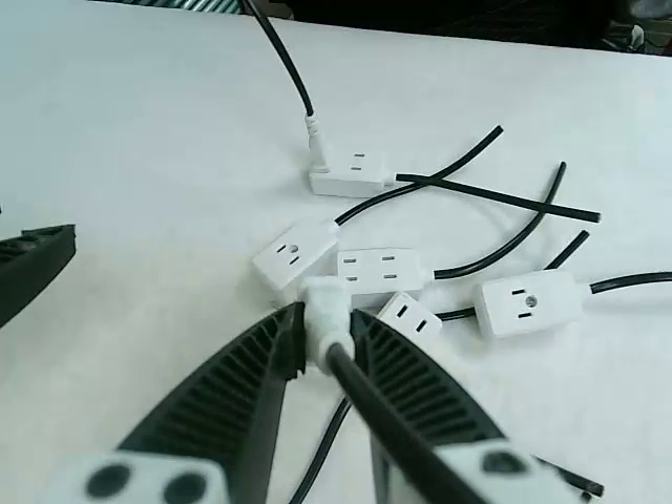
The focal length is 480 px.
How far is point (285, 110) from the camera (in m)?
0.380
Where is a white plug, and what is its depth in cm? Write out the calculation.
Pixel: (376, 273)
Edge pixels: (384, 249), (384, 302)
Span in pixels = 302 - 249 = 53 px
Physical span ≈ 3.1 cm
Distance = focal length × physical span / span in pixels = 480 × 3.1 / 53 = 28.1 cm
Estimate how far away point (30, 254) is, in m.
0.168
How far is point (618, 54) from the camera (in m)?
0.365
